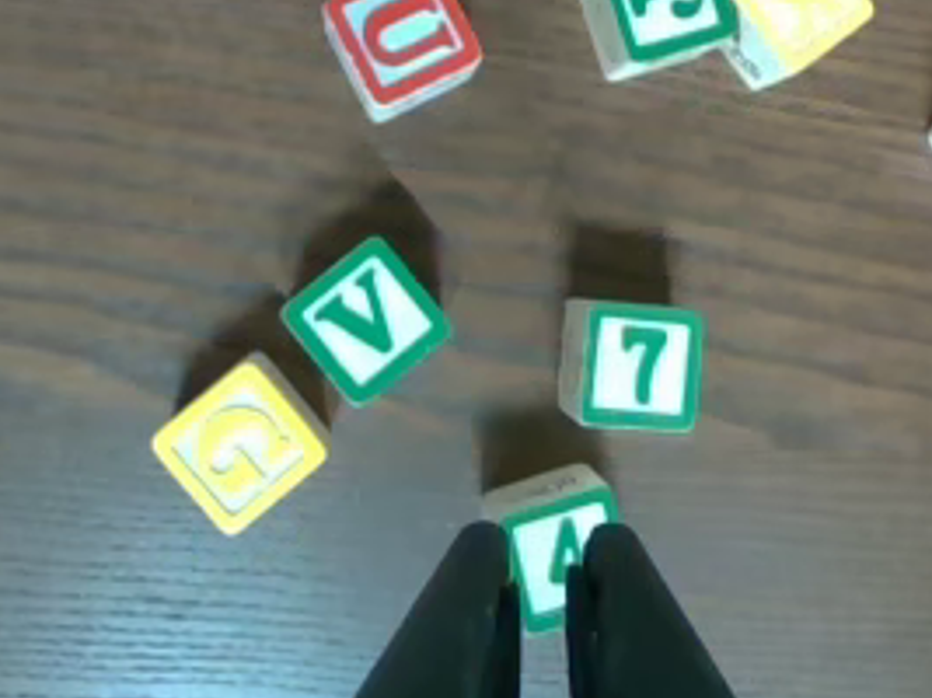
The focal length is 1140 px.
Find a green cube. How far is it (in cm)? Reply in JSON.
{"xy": [368, 322], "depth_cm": 27.1}
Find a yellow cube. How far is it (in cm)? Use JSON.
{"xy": [242, 441], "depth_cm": 26.5}
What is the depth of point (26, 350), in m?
0.287
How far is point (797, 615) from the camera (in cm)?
31.5
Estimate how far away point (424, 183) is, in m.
0.306
